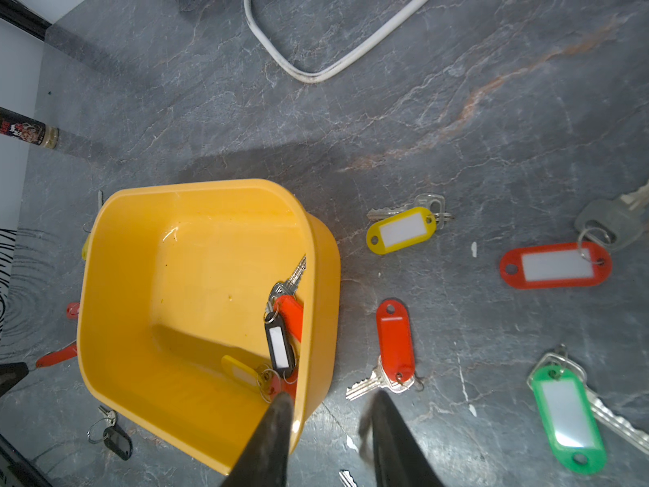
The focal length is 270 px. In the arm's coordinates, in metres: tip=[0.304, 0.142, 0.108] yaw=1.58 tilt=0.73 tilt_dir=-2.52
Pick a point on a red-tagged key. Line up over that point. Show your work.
Red-tagged key: pixel (394, 333)
Spot straight below the gripper: (400, 340)
Error right in the image ≈ -0.004 m
Error up in the image ≈ 0.004 m
Image right, in the arm's axes = (cos(yaw), sin(yaw)) = (cos(1.58), sin(1.58)) = (-0.009, 1.000)
Image up, in the arm's axes = (-sin(yaw), cos(yaw)) = (-1.000, -0.009)
Move = error right × image right + error up × image up = -0.004 × (-0.009, 1.000) + 0.004 × (-1.000, -0.009) = (-0.004, -0.004) m
Target = tip + move = (0.304, 0.142) + (-0.004, -0.004) = (0.300, 0.138) m
Distance to move = √((-0.004)² + (-0.004)²) = 0.006 m
Lined up before the move (within 0.02 m)? 0.006 < 0.02, so yes
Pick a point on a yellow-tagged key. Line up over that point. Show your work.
Yellow-tagged key: pixel (408, 229)
Spot straight below the gripper: (400, 340)
Error right in the image ≈ 0.007 m
Error up in the image ≈ 0.070 m
Image right, in the arm's axes = (cos(yaw), sin(yaw)) = (cos(1.58), sin(1.58)) = (-0.009, 1.000)
Image up, in the arm's axes = (-sin(yaw), cos(yaw)) = (-1.000, -0.009)
Move = error right × image right + error up × image up = 0.007 × (-0.009, 1.000) + 0.070 × (-1.000, -0.009) = (-0.070, 0.006) m
Target = tip + move = (0.304, 0.142) + (-0.070, 0.006) = (0.234, 0.148) m
Distance to move = √((-0.070)² + 0.006²) = 0.070 m
Lined up before the move (within 0.02 m)? 0.070 ≥ 0.02, so no
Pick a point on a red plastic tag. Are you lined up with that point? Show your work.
Red plastic tag: pixel (546, 266)
Spot straight below the gripper: (400, 340)
Error right in the image ≈ 0.080 m
Error up in the image ≈ 0.045 m
Image right, in the arm's axes = (cos(yaw), sin(yaw)) = (cos(1.58), sin(1.58)) = (-0.009, 1.000)
Image up, in the arm's axes = (-sin(yaw), cos(yaw)) = (-1.000, -0.009)
Move = error right × image right + error up × image up = 0.080 × (-0.009, 1.000) + 0.045 × (-1.000, -0.009) = (-0.046, 0.080) m
Target = tip + move = (0.304, 0.142) + (-0.046, 0.080) = (0.258, 0.222) m
Distance to move = √((-0.046)² + 0.080²) = 0.092 m
Lined up (within 0.02 m)? 0.092 ≥ 0.02, so no
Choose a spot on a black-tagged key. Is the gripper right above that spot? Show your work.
Black-tagged key: pixel (116, 438)
Spot straight below the gripper: (400, 340)
Error right in the image ≈ -0.326 m
Error up in the image ≈ -0.136 m
Image right, in the arm's axes = (cos(yaw), sin(yaw)) = (cos(1.58), sin(1.58)) = (-0.009, 1.000)
Image up, in the arm's axes = (-sin(yaw), cos(yaw)) = (-1.000, -0.009)
Move = error right × image right + error up × image up = -0.326 × (-0.009, 1.000) + (-0.136) × (-1.000, -0.009) = (0.139, -0.325) m
Target = tip + move = (0.304, 0.142) + (0.139, -0.325) = (0.443, -0.183) m
Distance to move = √(0.139² + (-0.325)²) = 0.353 m
Lined up (within 0.02 m)? 0.353 ≥ 0.02, so no
